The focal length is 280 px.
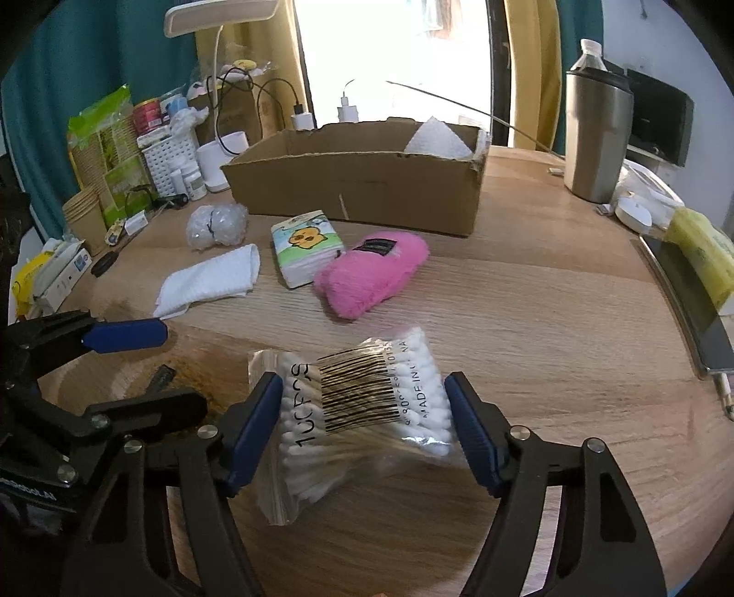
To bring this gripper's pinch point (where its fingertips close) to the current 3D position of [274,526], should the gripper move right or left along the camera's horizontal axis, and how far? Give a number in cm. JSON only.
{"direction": "left", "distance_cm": 3.9}

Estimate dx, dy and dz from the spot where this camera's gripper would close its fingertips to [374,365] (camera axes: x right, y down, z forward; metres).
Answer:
(0.003, -0.012, -0.022)

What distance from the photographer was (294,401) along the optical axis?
0.10 meters

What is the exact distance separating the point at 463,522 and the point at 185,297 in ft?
0.74

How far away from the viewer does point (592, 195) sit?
0.23m

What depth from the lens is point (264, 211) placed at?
282 mm

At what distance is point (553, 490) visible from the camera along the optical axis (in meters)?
0.08

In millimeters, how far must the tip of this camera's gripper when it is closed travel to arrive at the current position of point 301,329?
58

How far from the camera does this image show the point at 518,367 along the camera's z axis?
129 millimetres

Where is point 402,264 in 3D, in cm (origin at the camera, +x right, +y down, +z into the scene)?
(2.3, -2.0, 15.9)

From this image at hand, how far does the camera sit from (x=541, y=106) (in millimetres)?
632

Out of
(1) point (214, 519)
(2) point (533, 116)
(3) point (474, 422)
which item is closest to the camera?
(1) point (214, 519)

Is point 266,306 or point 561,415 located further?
point 266,306

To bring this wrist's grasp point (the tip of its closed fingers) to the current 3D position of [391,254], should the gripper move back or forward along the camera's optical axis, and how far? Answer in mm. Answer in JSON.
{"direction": "forward", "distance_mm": 29}

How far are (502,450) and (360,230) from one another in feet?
0.67

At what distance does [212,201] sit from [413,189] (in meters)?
0.31

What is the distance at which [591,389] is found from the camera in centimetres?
10.9

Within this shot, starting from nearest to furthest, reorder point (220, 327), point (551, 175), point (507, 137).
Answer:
1. point (220, 327)
2. point (551, 175)
3. point (507, 137)

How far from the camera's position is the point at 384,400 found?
95 millimetres

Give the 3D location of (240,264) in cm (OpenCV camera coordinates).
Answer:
(-9.2, -2.7, 19.8)

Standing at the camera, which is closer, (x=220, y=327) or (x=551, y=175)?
(x=220, y=327)

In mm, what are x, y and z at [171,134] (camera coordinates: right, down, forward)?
(-329, -287, 343)

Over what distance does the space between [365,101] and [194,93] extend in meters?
1.63

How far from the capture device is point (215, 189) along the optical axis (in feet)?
1.24

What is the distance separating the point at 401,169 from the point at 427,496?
195 millimetres

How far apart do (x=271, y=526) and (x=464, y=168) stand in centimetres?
22.7
